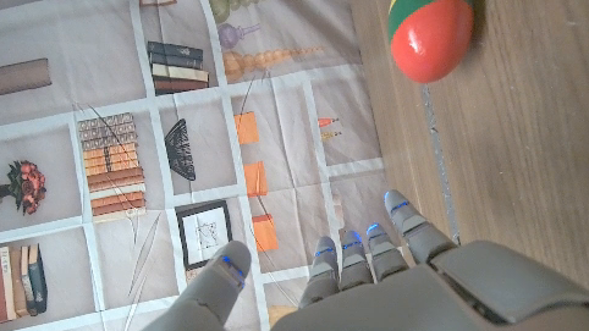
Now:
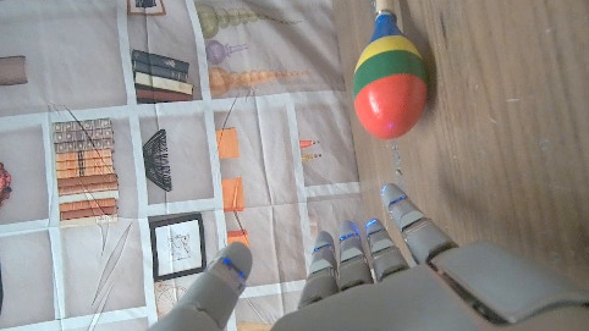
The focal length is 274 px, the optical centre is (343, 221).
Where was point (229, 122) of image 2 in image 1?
[246, 107]
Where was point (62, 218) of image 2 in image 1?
[95, 213]
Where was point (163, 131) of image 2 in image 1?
[182, 121]
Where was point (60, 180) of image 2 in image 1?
[90, 177]
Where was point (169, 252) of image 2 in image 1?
[197, 240]
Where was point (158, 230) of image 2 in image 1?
[185, 219]
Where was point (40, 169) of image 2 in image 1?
[71, 167]
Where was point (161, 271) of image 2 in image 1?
[191, 260]
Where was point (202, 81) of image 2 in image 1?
[217, 66]
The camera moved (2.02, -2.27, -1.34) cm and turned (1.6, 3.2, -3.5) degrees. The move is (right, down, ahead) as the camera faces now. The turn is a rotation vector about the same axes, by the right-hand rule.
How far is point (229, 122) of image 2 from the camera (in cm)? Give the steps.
In image 1: (246, 107)
Lens distortion: small, but non-square pixels can throw off triangulation
Estimated depth ≈ 53.2 cm
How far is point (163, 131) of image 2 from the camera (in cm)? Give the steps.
In image 1: (182, 121)
Lens distortion: small, but non-square pixels can throw off triangulation
Estimated depth ≈ 52.0 cm
